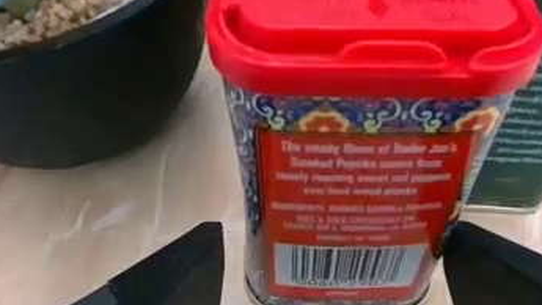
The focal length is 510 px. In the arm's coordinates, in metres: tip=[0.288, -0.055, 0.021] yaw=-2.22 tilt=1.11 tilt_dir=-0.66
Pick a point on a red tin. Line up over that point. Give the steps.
Red tin: at (371, 88)
Spot straight below the gripper: (320, 245)
Error right in the image: about 0.003 m
Error up in the image: about -0.007 m (measured parallel to the ground, though from here the point appears above the landing spot)
Image right, in the arm's axes = (cos(yaw), sin(yaw)) = (cos(-2.22), sin(-2.22)) = (-0.605, -0.797)
Image up, in the arm's axes = (-sin(yaw), cos(yaw)) = (0.797, -0.605)
Move = error right * image right + error up * image up = 0.003 * (-0.605, -0.797) + (-0.007) * (0.797, -0.605) = (-0.007, 0.002) m
Goal = tip + move = (0.288, -0.055) + (-0.007, 0.002) = (0.281, -0.053) m
Distance to move = sqrt((-0.007)^2 + 0.002^2) = 0.007 m
Lined up to begin with (within 0.02 m)? 0.007 < 0.02, so yes
